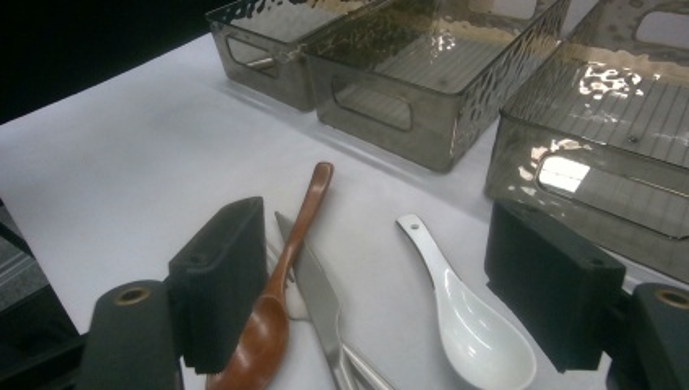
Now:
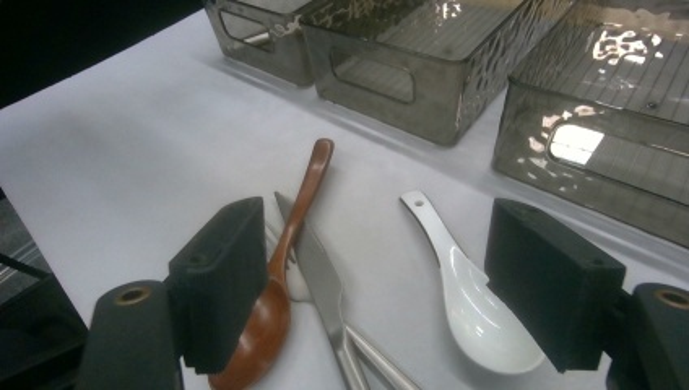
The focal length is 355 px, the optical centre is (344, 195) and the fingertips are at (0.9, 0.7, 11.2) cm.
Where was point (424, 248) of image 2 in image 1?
[419, 270]
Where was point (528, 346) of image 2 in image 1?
[520, 366]
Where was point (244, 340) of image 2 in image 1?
[242, 356]
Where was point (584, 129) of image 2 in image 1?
[570, 161]
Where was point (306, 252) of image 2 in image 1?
[304, 271]
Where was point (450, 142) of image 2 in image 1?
[445, 168]
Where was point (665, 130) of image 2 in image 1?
[644, 165]
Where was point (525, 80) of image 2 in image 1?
[515, 114]
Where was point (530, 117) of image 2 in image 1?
[520, 148]
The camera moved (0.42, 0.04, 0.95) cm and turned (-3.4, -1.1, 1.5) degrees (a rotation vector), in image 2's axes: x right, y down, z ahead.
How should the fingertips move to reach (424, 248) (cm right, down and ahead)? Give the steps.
Same point in image 1: (419, 270)
Lens distortion: small
Without the rotation = (419, 270) rotated by (3.4, 1.1, -1.5) degrees = (427, 246)
Disparity in x = 427 - 424 = 3 px, too small to triangulate
Depth ≈ 23.2 cm
Right of the camera = (x - centre x) × depth / focal length = (424 - 344) × 23.2 / 355 = 5.2 cm
Down from the camera = (y - centre y) × depth / focal length = (248 - 195) × 23.2 / 355 = 3.5 cm
From the fingertips = (right, down, depth) - fingertips = (5.2, 3.5, 23.2) - (0.9, 0.7, 11.2) = (4.3, 2.8, 12.0) cm
Would closing now pinch that exact spot? no
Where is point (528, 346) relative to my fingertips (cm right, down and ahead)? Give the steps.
Same point in image 1: (520, 366)
Lens distortion: small
Without the rotation = (520, 366) rotated by (3.4, 1.1, -1.5) degrees = (528, 338)
Disparity in y = 338 - 346 = -8 px, too small to triangulate
Depth ≈ 16.9 cm
Right of the camera ≈ 8.9 cm
Down from the camera ≈ 7.3 cm
From the fingertips = (right, down, depth) - fingertips = (8.9, 7.3, 16.9) - (0.9, 0.7, 11.2) = (8.0, 6.6, 5.7) cm
Would closing now pinch that exact spot? no
